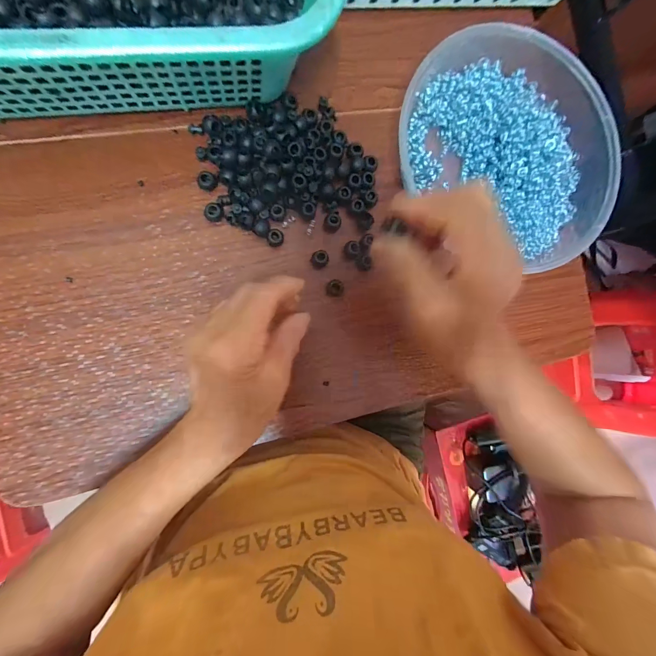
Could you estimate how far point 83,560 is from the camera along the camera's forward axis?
0.194m

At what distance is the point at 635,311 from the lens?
95.4 centimetres

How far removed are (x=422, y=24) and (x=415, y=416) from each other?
0.454m

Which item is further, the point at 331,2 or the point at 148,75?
the point at 148,75

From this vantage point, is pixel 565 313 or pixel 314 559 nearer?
pixel 314 559

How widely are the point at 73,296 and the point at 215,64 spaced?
0.205m

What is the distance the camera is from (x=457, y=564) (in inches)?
8.23

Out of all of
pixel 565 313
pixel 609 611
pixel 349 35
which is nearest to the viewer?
pixel 609 611

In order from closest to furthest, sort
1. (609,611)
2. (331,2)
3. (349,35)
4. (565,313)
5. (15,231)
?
(609,611)
(331,2)
(15,231)
(349,35)
(565,313)

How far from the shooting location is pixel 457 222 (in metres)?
0.169

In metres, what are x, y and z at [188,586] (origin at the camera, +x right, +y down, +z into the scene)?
(-0.086, 0.158, 0.194)

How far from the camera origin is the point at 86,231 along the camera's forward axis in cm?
26.2

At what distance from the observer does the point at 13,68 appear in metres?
0.194

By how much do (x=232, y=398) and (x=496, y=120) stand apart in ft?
1.099

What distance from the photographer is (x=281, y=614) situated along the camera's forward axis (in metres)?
0.180

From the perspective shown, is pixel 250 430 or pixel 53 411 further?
pixel 53 411

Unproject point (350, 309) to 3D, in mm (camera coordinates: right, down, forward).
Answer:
(21, -18, 299)

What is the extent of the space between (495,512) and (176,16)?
69.9 centimetres

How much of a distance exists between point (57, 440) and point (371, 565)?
0.255m

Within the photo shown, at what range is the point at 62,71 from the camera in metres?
0.202

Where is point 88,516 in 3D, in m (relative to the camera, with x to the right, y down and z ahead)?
(-0.155, 0.122, 0.205)

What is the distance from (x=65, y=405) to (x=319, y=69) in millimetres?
370

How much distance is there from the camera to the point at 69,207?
0.856 feet
